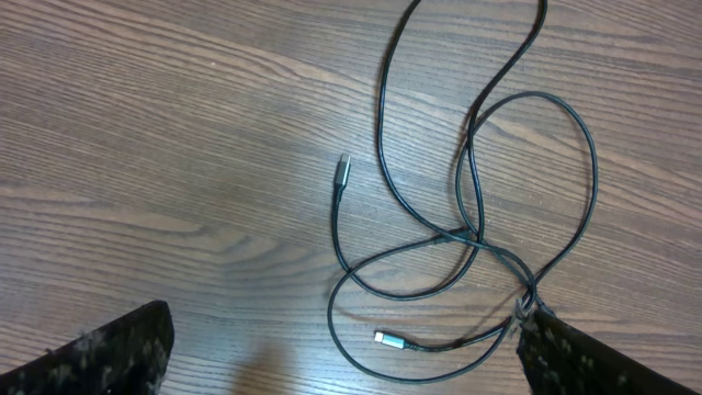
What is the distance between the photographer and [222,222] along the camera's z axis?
1.039 ft

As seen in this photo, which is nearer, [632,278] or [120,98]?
[120,98]

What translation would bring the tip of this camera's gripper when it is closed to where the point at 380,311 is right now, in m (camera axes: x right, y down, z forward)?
(0.027, 0.074, 0.244)

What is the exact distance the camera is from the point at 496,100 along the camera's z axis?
0.336 meters

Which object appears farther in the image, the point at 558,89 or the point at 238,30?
the point at 558,89

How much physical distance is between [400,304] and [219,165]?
21.1 cm

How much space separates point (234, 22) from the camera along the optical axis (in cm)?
30.5

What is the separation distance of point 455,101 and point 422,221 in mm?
116

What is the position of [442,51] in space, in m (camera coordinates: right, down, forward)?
(0.083, -0.135, 0.327)

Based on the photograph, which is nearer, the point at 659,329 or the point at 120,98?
the point at 120,98

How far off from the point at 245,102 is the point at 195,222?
0.114 meters

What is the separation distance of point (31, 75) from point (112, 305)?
0.204 metres

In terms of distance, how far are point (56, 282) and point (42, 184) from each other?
85 millimetres

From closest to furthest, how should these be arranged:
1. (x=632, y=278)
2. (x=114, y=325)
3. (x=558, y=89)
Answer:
(x=114, y=325)
(x=558, y=89)
(x=632, y=278)

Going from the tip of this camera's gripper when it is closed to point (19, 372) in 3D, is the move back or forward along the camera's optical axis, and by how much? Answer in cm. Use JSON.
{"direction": "back", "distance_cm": 3.7}

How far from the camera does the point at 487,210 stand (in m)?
0.344

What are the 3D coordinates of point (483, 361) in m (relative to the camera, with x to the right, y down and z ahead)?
(0.130, 0.163, 0.352)

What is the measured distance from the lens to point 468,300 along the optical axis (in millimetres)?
348

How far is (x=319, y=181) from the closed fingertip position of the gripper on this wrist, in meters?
0.235

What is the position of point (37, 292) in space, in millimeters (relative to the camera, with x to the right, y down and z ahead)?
(-271, 81, 304)

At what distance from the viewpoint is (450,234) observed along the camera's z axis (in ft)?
1.097

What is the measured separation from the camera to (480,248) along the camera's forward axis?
341 millimetres

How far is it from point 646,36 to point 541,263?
0.810 ft

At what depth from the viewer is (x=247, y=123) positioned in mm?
313

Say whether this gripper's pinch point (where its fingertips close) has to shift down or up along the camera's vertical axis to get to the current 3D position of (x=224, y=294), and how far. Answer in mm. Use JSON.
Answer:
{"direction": "down", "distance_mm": 54}

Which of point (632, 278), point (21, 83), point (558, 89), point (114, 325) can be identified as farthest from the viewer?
point (632, 278)

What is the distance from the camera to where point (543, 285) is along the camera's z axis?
1.169 feet
